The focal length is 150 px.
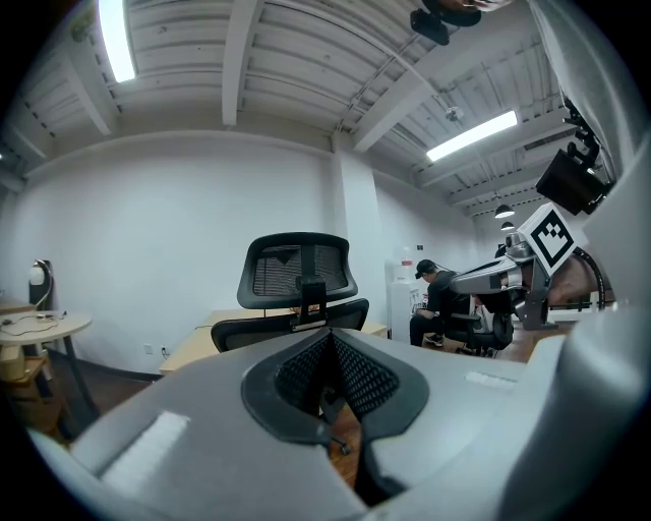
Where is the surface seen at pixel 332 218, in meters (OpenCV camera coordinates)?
(0.061, -0.474, 1.785)

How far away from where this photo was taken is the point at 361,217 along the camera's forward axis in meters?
1.683

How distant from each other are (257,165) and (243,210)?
53.3cm

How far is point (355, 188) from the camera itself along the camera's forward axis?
5.556ft

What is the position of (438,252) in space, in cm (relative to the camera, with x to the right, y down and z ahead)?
(243.1, -11.4, 290.9)

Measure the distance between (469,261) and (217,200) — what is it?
20.861ft

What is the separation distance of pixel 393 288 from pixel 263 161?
2112 millimetres

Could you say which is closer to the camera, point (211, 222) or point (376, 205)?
point (211, 222)

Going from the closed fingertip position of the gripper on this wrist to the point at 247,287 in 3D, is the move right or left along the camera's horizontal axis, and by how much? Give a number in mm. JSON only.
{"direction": "left", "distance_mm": 188}

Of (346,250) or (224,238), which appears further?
(224,238)

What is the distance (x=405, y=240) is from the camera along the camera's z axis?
7.767 ft

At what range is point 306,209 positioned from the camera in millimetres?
1640

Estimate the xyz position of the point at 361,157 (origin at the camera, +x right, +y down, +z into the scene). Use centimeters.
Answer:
(46.3, -135.4, 181.6)

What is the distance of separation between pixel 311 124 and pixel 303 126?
4.48 inches

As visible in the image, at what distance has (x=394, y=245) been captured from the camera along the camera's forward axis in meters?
2.228

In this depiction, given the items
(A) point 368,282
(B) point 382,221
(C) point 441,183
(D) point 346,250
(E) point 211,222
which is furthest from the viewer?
(C) point 441,183

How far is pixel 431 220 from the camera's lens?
2.861m

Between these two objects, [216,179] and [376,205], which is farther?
[376,205]

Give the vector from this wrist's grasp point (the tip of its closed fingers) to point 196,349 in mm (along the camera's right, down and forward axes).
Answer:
(-541, 322, 351)

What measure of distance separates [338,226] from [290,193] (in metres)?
0.642

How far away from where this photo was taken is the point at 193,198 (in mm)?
1100

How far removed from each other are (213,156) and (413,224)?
3.056m

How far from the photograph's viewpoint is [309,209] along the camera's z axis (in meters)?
1.657

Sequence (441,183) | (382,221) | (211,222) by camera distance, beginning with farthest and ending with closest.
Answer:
1. (441,183)
2. (382,221)
3. (211,222)

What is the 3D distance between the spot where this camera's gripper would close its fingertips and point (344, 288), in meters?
0.316

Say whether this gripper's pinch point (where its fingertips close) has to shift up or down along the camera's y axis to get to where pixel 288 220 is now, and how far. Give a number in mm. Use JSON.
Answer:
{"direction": "up", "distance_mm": 446}

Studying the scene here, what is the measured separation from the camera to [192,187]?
1.090m
